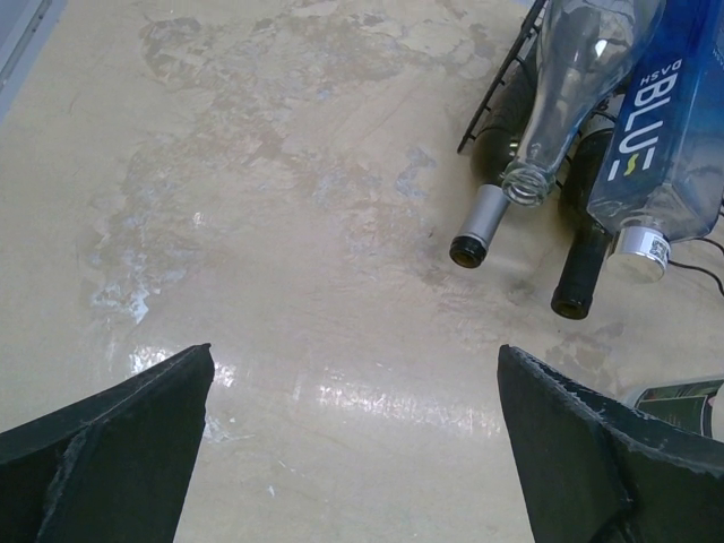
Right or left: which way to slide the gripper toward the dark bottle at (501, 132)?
right
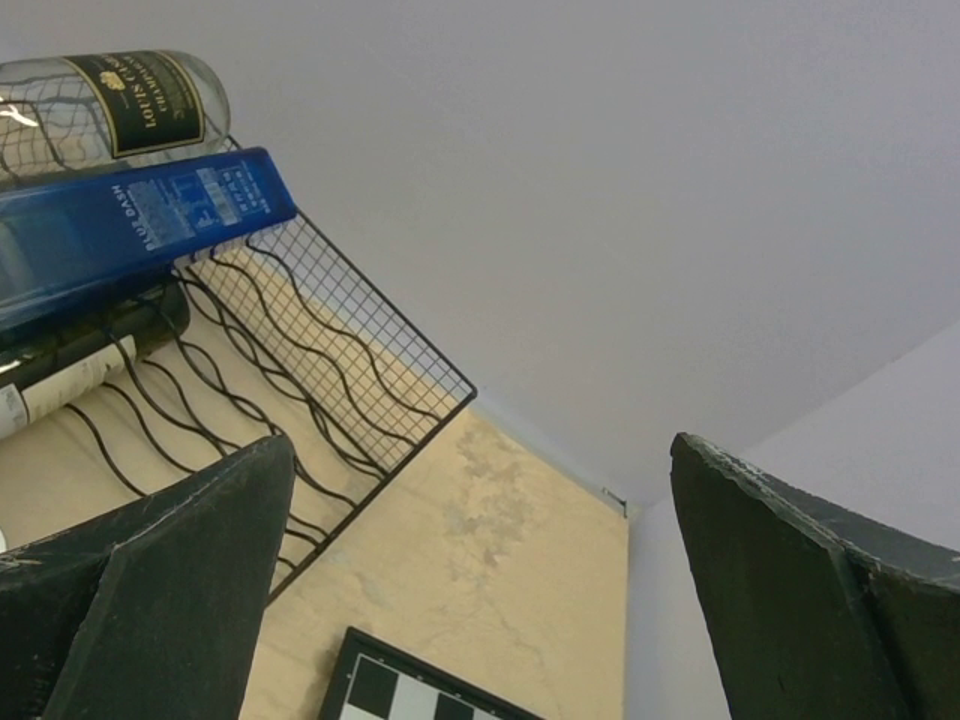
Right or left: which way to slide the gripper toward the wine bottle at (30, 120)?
left
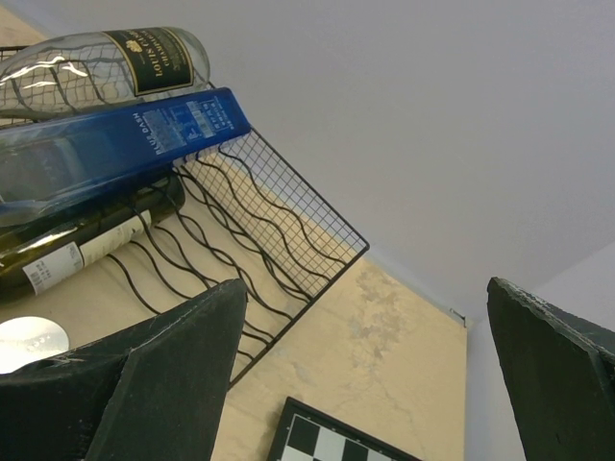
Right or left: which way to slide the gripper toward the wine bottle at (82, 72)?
left
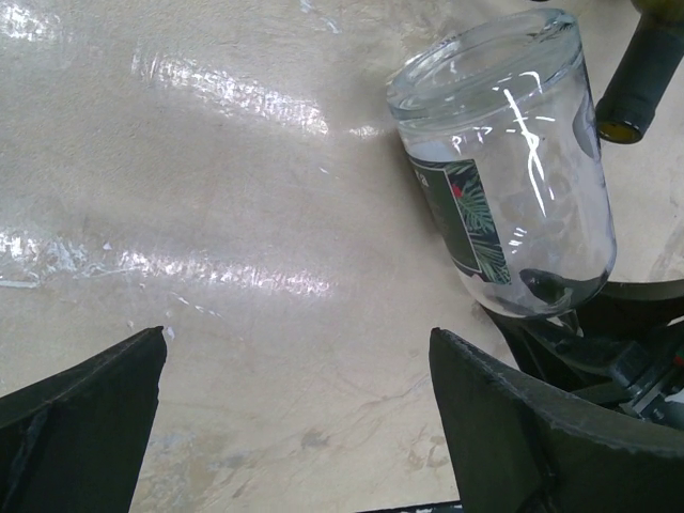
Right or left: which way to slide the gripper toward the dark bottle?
right
